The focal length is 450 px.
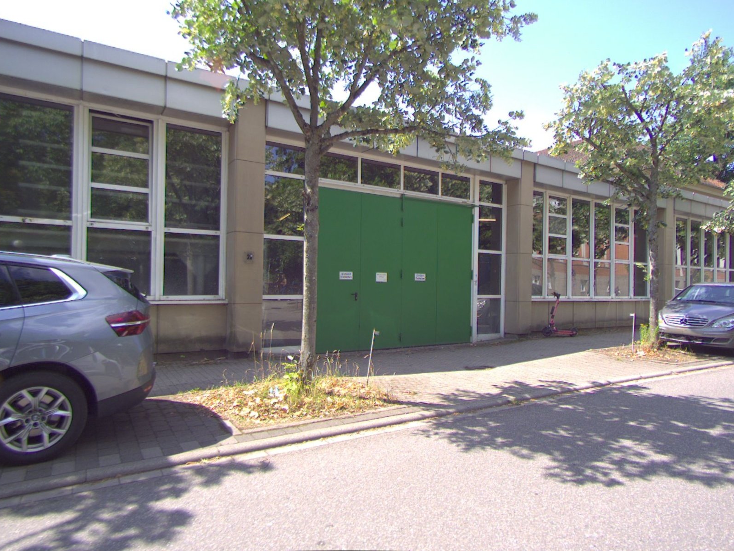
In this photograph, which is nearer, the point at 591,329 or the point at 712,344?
the point at 712,344

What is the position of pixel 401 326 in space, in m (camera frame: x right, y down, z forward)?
(0.80, 1.16, 10.67)

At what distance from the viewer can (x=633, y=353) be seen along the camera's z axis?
9.51 meters

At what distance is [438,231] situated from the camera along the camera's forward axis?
37.1ft

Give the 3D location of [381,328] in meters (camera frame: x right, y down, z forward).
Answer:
(0.32, 1.16, 10.32)

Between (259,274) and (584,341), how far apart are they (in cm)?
793

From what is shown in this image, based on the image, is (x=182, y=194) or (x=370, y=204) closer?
(x=182, y=194)

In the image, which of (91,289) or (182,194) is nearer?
(91,289)

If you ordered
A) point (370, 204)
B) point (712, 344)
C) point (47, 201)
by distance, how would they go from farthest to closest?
point (712, 344)
point (370, 204)
point (47, 201)

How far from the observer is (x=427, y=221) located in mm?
11091

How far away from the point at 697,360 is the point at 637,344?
1.22 metres

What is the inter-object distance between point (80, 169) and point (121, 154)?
75 centimetres

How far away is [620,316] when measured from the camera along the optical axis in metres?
15.6

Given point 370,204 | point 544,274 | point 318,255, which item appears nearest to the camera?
point 318,255

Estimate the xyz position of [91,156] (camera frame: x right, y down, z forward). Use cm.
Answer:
(-467, -194, 750)

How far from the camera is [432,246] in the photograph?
1119 cm

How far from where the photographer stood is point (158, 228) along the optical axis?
7711 millimetres

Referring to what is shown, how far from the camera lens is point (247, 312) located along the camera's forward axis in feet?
26.7

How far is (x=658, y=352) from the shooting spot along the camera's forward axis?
960 centimetres

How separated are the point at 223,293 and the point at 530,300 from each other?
28.8 ft

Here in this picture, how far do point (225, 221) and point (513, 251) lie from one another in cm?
765

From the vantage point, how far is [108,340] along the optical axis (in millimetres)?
3835

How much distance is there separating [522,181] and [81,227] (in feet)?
33.7
